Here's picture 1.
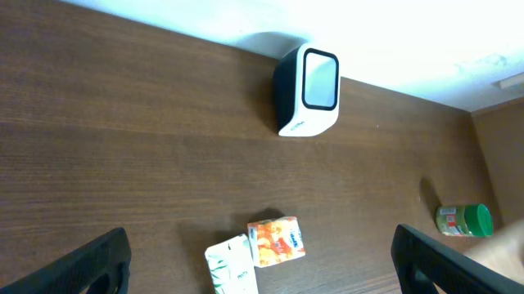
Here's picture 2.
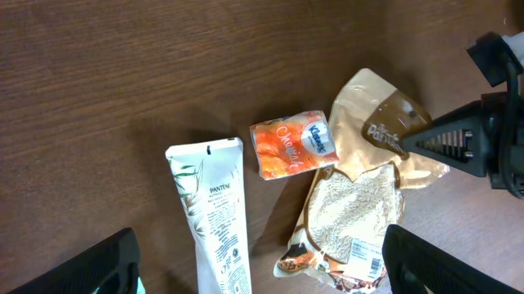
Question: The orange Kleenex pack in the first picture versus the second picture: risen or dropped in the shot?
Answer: dropped

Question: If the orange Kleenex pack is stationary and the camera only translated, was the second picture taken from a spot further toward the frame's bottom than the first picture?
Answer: yes

